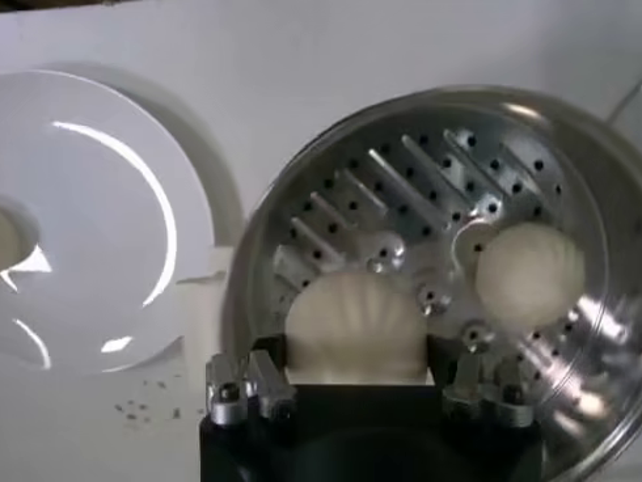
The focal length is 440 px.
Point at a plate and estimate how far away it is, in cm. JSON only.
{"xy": [38, 144], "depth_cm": 43.9}
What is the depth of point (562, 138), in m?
0.285
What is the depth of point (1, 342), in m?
0.487
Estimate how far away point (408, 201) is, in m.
0.323
